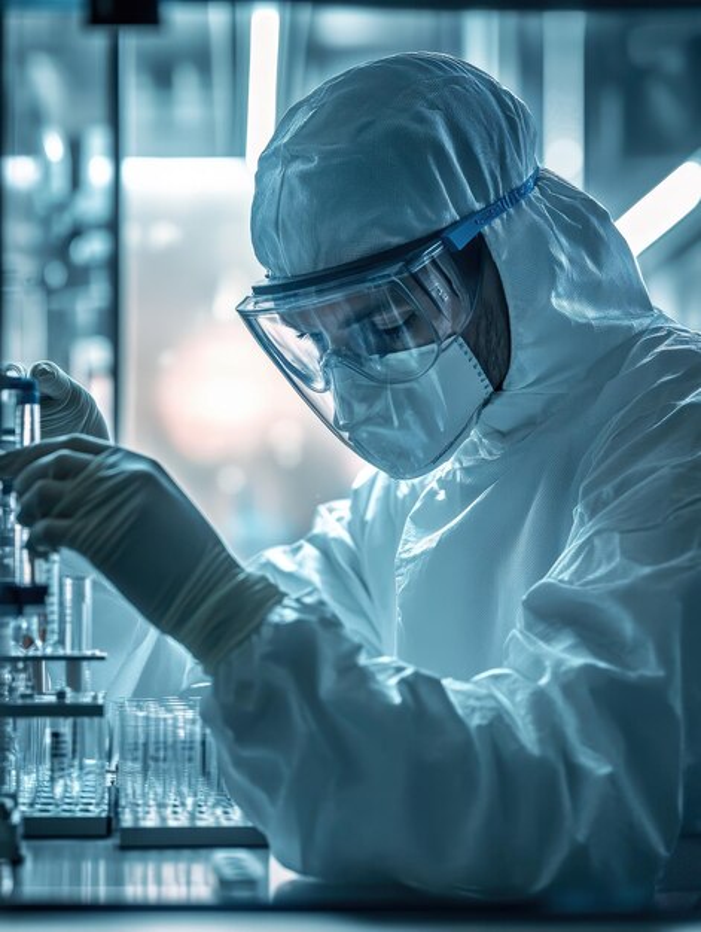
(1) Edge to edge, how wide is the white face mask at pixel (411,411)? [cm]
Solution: 11 centimeters
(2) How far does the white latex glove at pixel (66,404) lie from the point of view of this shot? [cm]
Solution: 130 centimeters
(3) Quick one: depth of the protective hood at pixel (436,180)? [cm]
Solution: 120 centimeters
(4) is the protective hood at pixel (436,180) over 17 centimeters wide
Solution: yes
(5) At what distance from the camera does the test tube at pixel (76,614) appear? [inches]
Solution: 45 inches
